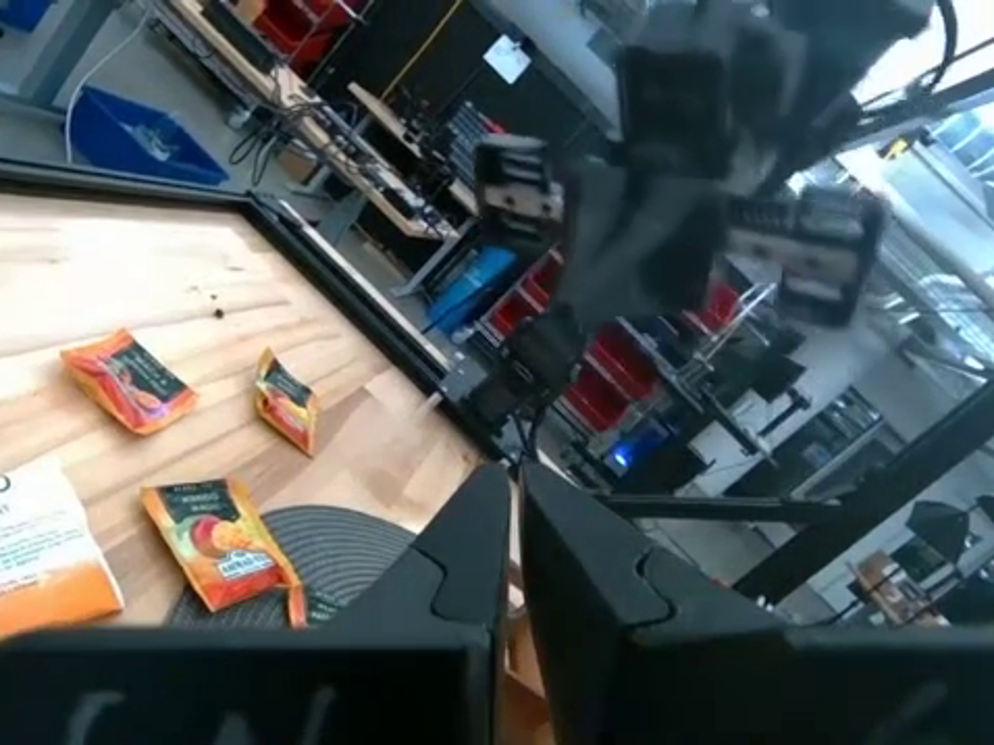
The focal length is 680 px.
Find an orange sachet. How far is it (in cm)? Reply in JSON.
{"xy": [113, 367], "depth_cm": 39.4}
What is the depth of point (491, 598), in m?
0.064
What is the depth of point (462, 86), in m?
4.770
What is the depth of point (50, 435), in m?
0.327
